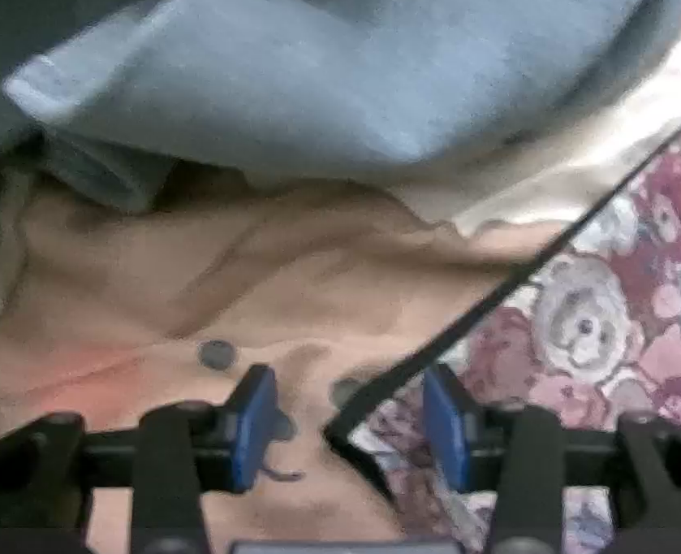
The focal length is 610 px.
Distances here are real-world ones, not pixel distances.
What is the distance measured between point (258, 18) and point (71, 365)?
0.406ft

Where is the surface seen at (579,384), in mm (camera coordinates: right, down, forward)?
(78, 36, 182)

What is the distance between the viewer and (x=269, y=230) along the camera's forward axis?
0.619ft

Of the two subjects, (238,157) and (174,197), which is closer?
(238,157)

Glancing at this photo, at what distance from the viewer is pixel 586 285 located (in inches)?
7.40

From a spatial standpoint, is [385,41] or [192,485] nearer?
[192,485]

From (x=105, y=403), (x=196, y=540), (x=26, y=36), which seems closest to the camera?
(x=196, y=540)

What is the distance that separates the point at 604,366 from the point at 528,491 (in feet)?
0.421

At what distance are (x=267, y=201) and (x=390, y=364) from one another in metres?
0.064

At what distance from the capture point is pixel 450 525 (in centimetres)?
16.5

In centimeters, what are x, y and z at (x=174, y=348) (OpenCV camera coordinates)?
(-5.2, 2.3, 18.1)

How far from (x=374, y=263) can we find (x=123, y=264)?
82mm

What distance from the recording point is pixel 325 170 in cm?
16.2

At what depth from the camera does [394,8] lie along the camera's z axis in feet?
0.577

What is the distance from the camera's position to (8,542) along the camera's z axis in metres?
0.058

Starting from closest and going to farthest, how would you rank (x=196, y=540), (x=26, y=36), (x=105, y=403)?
(x=196, y=540)
(x=26, y=36)
(x=105, y=403)

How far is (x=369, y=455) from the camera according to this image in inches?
6.59

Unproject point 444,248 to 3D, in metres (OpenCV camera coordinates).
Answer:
(0.033, -0.009, 0.186)

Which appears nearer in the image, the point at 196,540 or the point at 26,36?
the point at 196,540

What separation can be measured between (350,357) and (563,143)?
0.105 metres

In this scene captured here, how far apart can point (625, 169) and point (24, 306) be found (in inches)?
8.63

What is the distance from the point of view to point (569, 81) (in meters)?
0.176

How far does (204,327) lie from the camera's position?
0.600ft
